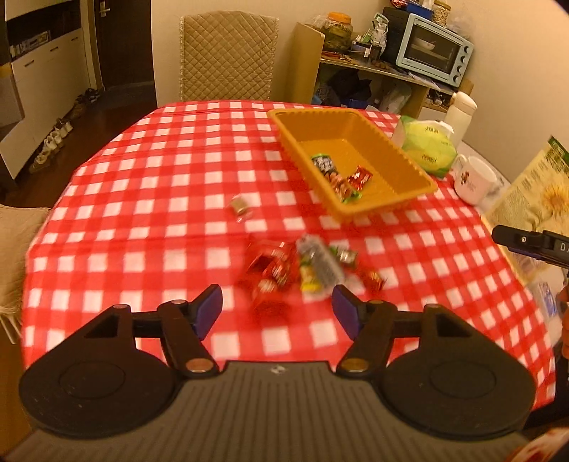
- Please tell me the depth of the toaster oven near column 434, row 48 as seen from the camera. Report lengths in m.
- 0.95 m.
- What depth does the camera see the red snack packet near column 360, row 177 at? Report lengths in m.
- 0.45 m.
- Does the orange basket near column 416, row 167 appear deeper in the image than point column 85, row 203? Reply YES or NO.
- YES.
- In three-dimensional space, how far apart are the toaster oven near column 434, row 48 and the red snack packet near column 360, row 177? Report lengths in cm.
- 115 cm.
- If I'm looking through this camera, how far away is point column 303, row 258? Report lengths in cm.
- 33 cm.
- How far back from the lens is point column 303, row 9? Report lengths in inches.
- 39 in.
